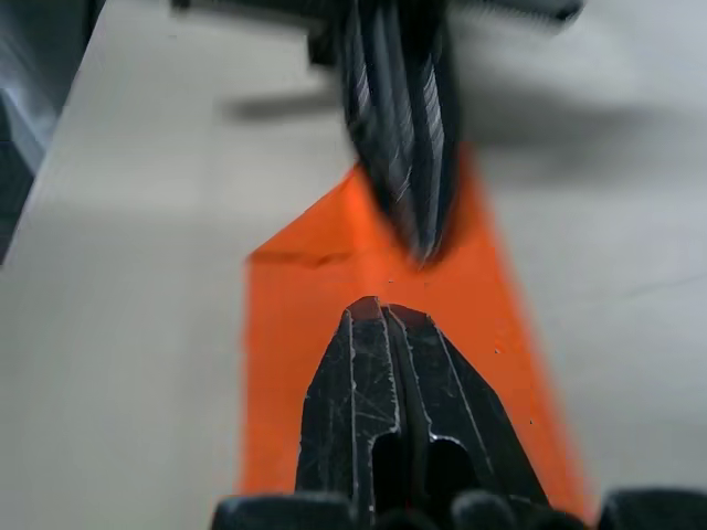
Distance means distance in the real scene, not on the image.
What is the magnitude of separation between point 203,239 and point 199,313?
0.021 m

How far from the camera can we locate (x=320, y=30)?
0.398ft

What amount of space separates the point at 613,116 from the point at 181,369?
0.157 metres

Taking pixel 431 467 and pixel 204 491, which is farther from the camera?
pixel 204 491

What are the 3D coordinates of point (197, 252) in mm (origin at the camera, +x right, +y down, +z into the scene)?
(-40, -3, 111)

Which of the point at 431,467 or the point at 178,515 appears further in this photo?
the point at 178,515

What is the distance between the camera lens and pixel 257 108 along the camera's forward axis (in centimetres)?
14.1

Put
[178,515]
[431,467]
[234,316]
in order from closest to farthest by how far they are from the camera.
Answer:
[431,467] → [178,515] → [234,316]

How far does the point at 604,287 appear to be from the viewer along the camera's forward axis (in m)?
0.112

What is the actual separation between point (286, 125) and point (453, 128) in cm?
5.4

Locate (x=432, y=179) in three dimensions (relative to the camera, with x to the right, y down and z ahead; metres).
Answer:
(0.020, -0.021, 0.109)

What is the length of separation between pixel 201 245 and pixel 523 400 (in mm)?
87

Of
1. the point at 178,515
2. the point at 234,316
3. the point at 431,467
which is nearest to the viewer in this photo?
the point at 431,467

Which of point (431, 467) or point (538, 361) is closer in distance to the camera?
point (431, 467)

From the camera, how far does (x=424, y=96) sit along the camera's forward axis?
11.2cm

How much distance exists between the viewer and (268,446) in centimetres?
9.0

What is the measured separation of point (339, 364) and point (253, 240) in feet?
0.184

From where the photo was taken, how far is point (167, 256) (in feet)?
0.361

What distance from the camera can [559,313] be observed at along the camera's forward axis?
109mm

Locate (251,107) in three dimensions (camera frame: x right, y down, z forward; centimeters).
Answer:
(-3.4, -5.1, 14.1)

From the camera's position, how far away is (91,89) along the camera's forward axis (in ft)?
0.457

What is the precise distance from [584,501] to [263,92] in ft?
0.471

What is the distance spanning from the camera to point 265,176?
4.98 inches
